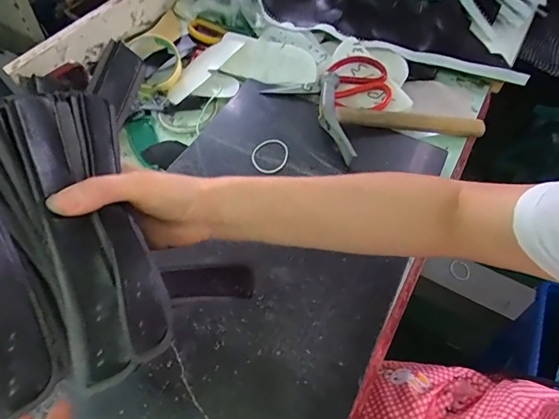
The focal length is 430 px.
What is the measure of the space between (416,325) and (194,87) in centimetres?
86.2

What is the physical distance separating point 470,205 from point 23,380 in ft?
1.108

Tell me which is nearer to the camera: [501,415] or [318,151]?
[501,415]

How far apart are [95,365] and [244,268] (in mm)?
158

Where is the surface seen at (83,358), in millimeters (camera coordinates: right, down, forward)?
(-116, 88, 252)

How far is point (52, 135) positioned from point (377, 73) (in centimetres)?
47.1

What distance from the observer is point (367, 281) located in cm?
44.4

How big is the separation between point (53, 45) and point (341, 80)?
1.274 feet

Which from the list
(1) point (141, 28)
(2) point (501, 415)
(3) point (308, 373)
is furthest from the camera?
(1) point (141, 28)

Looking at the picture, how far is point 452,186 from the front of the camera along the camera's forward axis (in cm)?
36.8

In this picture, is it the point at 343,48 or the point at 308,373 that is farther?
the point at 343,48

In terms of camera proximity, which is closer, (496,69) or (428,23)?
(496,69)

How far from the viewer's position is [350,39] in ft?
2.110

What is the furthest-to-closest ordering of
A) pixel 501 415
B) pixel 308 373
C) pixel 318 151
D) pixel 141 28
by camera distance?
pixel 141 28
pixel 318 151
pixel 501 415
pixel 308 373

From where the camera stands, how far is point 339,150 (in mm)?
544

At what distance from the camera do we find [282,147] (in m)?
0.548

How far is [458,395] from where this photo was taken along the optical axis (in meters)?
0.487

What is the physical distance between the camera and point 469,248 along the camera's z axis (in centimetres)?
35.3

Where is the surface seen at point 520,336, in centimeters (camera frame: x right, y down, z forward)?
(51.4, 27.1, 91.2)

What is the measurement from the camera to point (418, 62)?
2.149 feet

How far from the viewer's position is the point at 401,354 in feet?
3.925

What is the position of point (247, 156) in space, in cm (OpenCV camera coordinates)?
(-4.0, -6.8, 54.0)

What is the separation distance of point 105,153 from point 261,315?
0.213 m
